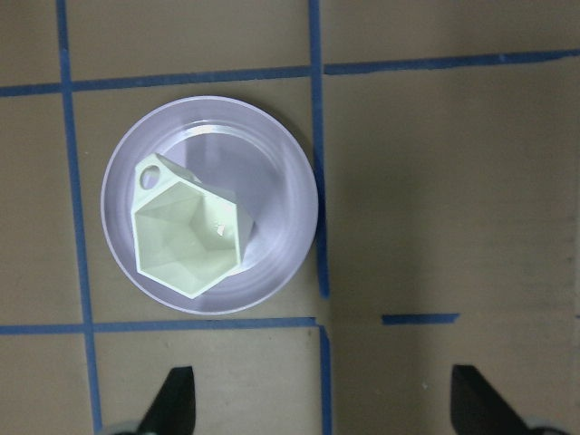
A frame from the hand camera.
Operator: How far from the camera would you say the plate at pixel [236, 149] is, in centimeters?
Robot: 39.2 cm
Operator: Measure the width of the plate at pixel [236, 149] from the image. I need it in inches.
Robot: 7.9 in
